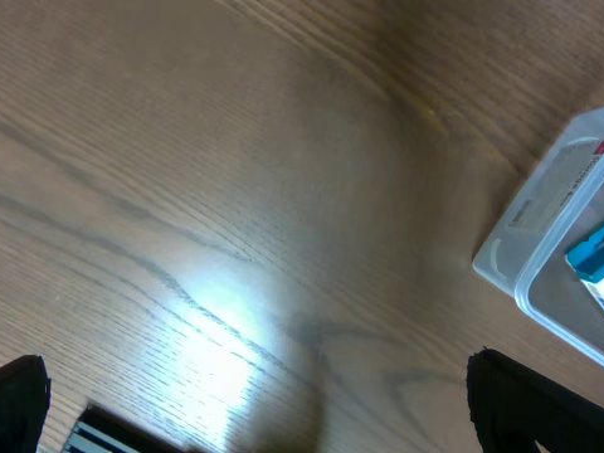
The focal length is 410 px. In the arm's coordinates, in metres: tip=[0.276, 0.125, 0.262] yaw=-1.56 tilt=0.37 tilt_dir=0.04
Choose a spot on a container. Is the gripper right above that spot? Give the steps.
Container: at (598, 175)
Spot straight below the gripper: (271, 237)
Offset right in the image ≈ 0.209 m
Offset up in the image ≈ 0.055 m
Image right, in the arm's axes = (cos(yaw), sin(yaw)) = (cos(-1.56), sin(-1.56)) = (0.011, -1.000)
Image up, in the arm's axes = (-sin(yaw), cos(yaw)) = (1.000, 0.011)
Move = offset right × image right + offset up × image up = 0.209 × (0.011, -1.000) + 0.055 × (1.000, 0.011) = (0.057, -0.208) m
Target = tip + move = (0.276, 0.125) + (0.057, -0.208) = (0.333, -0.083) m
Distance to move = √(0.057² + (-0.208)²) = 0.216 m
Lined up (within 0.02 m)? 0.216 ≥ 0.02, so no
